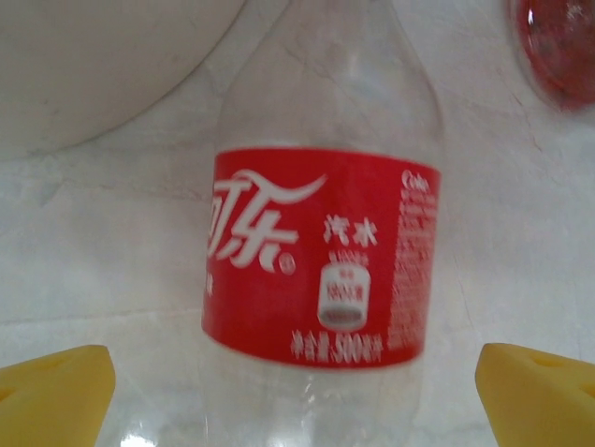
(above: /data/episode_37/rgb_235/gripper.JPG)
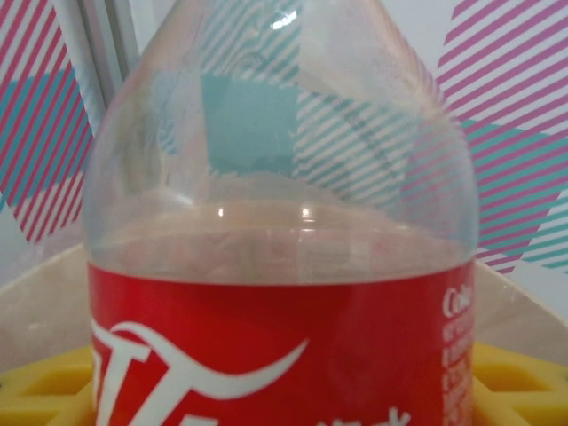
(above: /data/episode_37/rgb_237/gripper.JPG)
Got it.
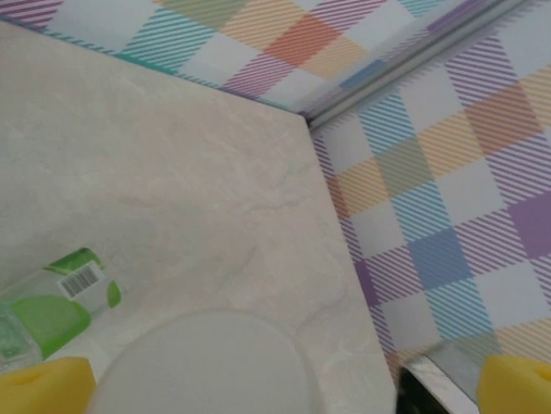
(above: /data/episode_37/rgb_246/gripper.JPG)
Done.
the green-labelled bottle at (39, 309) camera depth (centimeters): 28.5
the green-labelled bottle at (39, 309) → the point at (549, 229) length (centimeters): 66.3
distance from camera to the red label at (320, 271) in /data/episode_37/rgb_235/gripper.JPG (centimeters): 7.5
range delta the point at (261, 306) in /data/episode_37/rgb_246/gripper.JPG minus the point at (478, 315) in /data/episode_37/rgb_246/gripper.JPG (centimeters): -14.9
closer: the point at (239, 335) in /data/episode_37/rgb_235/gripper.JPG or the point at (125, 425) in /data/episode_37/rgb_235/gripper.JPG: point at (239, 335) in /data/episode_37/rgb_235/gripper.JPG
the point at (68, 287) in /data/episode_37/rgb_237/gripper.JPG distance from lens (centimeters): 16.8
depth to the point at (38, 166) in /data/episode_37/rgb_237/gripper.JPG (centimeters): 27.8
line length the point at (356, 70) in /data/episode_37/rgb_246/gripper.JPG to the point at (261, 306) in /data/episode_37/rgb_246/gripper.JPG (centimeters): 45.6
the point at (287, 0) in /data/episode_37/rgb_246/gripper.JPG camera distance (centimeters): 53.4
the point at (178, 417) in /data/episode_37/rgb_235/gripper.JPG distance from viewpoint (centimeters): 13.6
